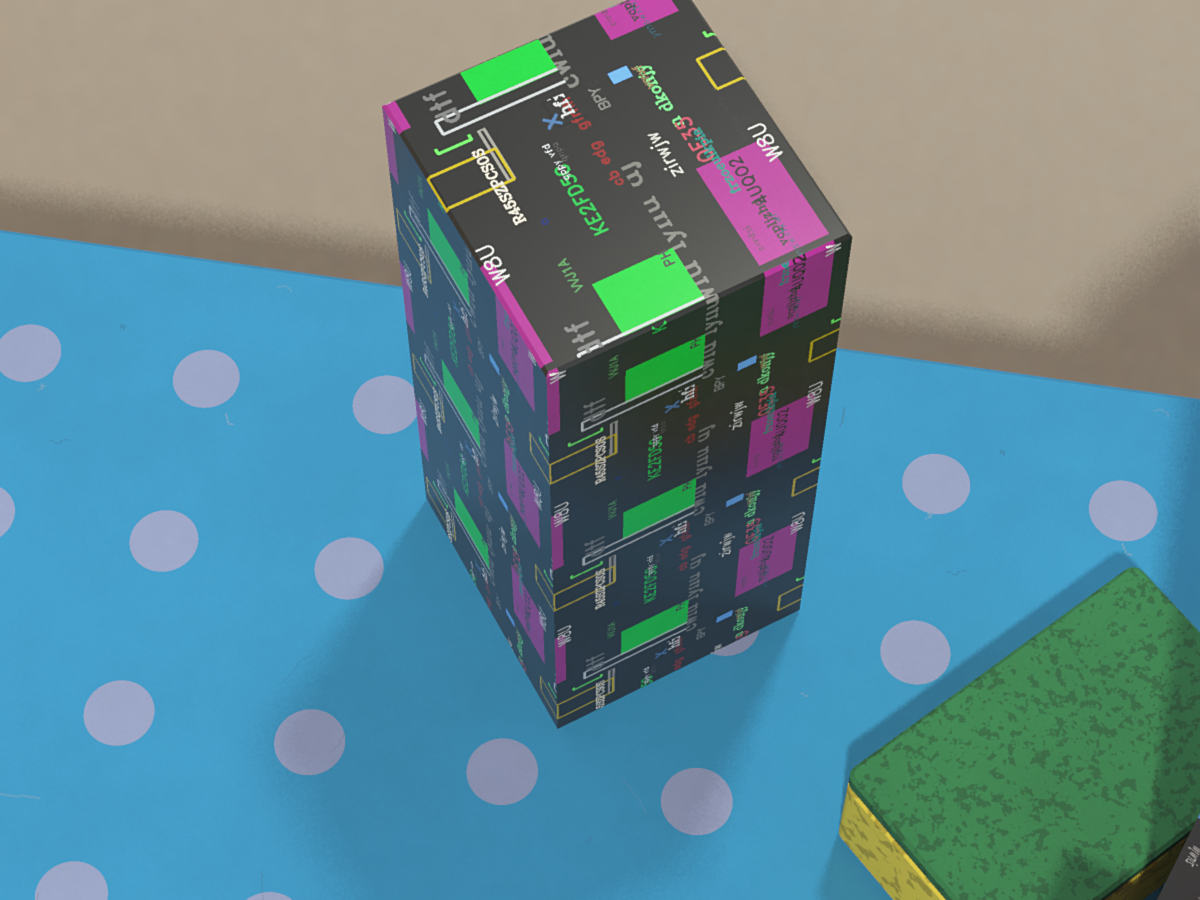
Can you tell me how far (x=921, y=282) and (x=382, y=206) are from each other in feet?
0.841

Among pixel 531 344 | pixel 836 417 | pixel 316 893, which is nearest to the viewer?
pixel 531 344

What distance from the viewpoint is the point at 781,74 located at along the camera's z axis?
4.095 ft

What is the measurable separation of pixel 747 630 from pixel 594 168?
0.184 m

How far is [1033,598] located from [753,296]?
19.4 centimetres

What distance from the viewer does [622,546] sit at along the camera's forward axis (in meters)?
0.676

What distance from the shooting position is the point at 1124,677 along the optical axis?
0.713 m

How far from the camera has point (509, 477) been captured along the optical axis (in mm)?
667

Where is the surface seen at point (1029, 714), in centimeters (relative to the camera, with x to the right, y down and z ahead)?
(10.3, 6.4, 70.9)

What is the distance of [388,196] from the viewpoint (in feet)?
4.540

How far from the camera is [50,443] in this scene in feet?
2.589

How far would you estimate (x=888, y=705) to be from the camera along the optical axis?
75.3 cm

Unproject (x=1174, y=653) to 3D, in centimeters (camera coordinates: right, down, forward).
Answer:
(14.0, 5.0, 71.6)

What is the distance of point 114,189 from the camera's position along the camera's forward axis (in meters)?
1.419

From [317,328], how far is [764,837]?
18.9 centimetres

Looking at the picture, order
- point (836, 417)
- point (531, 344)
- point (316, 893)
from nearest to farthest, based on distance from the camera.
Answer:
point (531, 344), point (316, 893), point (836, 417)

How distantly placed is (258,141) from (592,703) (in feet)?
2.186

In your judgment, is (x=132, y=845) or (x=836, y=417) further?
(x=836, y=417)

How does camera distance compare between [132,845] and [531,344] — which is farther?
[132,845]

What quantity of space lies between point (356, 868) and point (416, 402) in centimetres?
11.7

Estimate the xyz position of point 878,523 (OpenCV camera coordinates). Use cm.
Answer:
(7.4, 1.9, 77.8)

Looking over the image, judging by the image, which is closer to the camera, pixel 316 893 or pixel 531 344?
pixel 531 344

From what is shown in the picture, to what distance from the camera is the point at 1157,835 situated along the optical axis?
0.694 m
